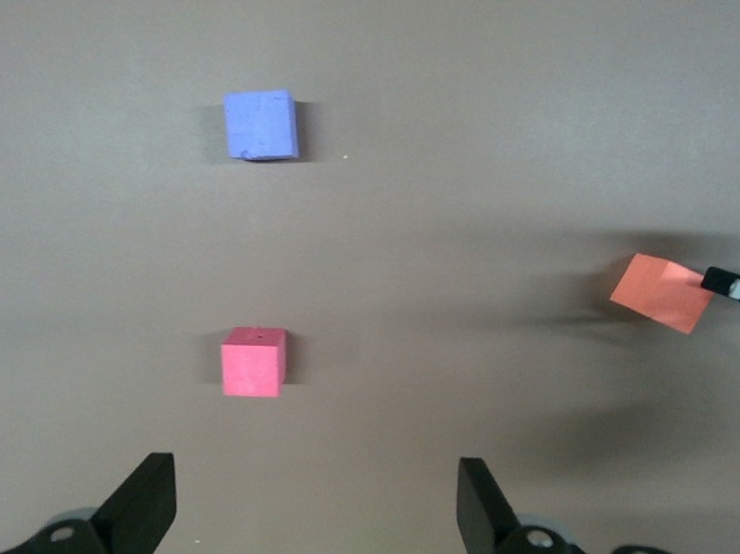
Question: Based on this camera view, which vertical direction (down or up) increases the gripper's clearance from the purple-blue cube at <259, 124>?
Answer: down

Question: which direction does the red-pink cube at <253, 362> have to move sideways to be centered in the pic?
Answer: right

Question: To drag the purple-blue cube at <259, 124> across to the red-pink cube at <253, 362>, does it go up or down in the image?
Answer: down

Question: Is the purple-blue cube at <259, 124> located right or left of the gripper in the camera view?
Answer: left

